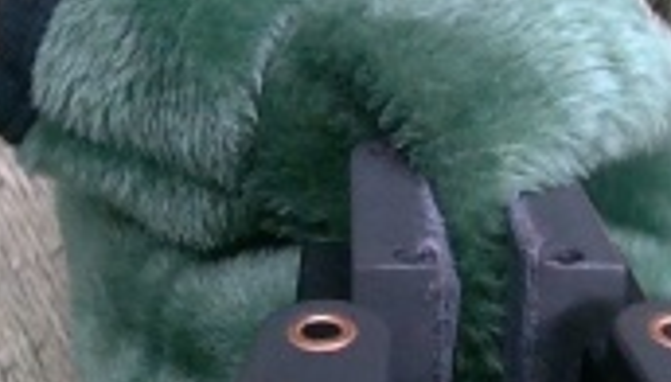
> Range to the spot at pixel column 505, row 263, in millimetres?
91 millimetres
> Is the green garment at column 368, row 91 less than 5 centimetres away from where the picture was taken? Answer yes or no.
no
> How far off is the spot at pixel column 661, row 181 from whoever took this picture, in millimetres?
105 millimetres
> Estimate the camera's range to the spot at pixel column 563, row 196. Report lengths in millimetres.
92 millimetres
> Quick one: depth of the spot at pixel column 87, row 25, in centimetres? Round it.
12 centimetres
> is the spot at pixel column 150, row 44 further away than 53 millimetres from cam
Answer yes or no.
yes
